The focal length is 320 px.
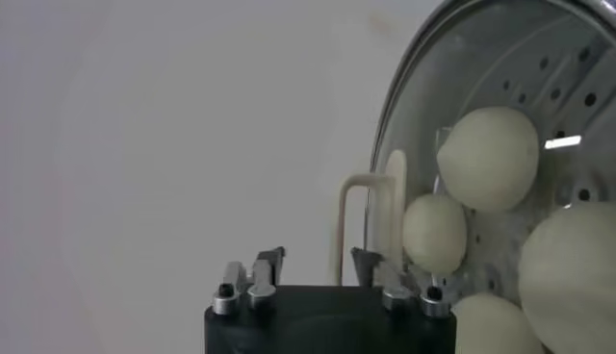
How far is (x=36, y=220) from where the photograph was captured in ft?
1.668

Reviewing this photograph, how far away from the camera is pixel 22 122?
51.9 centimetres

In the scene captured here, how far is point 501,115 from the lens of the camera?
0.221m

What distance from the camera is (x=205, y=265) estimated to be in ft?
1.717

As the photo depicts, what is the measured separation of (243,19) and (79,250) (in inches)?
18.92

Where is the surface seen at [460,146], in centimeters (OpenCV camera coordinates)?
(11.1, -2.3, 23.2)

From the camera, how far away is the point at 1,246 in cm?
50.0

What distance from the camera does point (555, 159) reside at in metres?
0.201

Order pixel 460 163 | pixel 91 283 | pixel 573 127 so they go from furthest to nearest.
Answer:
pixel 91 283, pixel 460 163, pixel 573 127

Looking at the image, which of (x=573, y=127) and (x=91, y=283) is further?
(x=91, y=283)

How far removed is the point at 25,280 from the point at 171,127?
33.3cm

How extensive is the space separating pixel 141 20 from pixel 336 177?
44.1 cm

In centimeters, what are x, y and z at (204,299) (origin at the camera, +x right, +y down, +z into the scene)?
(-17.2, 19.9, 51.8)

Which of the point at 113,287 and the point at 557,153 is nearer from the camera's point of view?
the point at 557,153

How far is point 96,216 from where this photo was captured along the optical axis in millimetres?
517

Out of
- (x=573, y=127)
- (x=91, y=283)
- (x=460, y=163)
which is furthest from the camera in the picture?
(x=91, y=283)

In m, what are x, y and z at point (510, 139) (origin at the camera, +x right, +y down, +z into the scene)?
(0.136, -0.027, 0.212)

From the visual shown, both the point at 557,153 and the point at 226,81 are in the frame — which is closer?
the point at 557,153

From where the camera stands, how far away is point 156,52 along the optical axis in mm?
550

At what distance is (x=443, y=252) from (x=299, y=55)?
43.0 centimetres

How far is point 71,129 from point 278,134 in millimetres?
346

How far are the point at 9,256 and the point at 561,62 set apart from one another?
732 millimetres

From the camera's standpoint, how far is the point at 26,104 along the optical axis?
1.712ft
